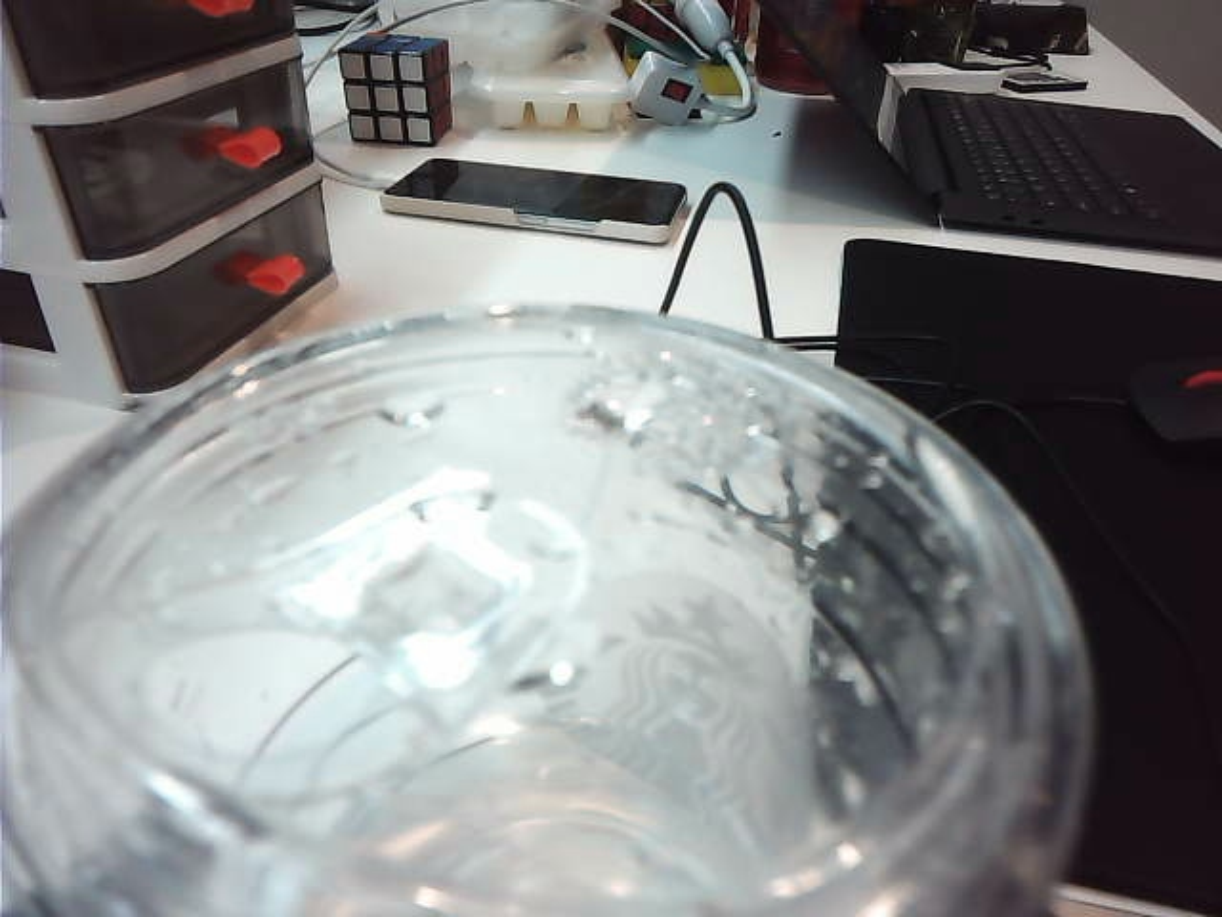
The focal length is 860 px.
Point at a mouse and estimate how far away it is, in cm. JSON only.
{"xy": [1177, 392], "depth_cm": 31.4}
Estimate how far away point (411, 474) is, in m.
0.29
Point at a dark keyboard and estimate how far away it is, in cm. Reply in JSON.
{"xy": [1028, 153], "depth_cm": 58.0}
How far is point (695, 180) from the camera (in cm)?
54.9
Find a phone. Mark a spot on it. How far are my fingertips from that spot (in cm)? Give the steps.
Where the fingertips would meet: at (542, 808), depth ≈ 9.5 cm
Phone: at (478, 191), depth ≈ 48.7 cm
Ahead = object depth - fingertip depth = 48.7 - 9.5 = 39.2 cm
Right of the fingertips ≈ -7.4 cm
Down from the fingertips ≈ -18.8 cm
Total distance = √(ahead² + right² + down²) = √(39.2² + (-7.4)² + (-18.8)²) = 44.1 cm
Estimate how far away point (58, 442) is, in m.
0.29
